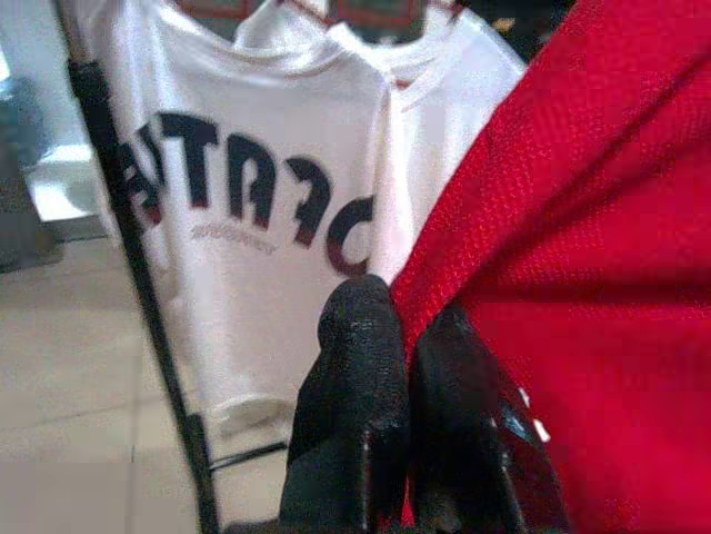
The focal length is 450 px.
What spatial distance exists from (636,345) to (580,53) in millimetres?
66

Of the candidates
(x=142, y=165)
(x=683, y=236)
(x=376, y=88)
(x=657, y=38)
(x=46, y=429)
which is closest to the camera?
(x=657, y=38)

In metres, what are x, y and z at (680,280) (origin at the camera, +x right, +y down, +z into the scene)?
(0.067, 0.002, 0.092)

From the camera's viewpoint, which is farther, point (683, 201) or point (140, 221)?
point (140, 221)

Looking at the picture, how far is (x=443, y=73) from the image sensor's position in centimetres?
42.2

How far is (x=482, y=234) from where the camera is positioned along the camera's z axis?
0.069 meters

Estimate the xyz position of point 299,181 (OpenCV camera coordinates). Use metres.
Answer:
(-0.057, -0.085, 0.439)

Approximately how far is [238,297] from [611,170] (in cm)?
50.8

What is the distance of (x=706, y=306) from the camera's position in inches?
3.63

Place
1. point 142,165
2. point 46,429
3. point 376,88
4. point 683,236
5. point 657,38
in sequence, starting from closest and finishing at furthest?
point 657,38 < point 683,236 < point 376,88 < point 142,165 < point 46,429

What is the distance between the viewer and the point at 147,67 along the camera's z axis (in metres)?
0.425

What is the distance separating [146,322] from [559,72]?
0.545m

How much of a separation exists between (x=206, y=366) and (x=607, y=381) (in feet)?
1.901

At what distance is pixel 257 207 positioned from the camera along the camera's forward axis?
1.564ft

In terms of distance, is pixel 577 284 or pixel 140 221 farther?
pixel 140 221

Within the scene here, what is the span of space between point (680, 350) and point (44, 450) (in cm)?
105.2

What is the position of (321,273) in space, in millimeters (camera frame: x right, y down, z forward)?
(-39, 4, 487)

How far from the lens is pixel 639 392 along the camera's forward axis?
100 mm

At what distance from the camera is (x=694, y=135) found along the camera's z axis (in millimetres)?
79

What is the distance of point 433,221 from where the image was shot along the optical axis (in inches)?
2.93

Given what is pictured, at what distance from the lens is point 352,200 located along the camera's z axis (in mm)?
420

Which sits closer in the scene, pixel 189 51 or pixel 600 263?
pixel 600 263
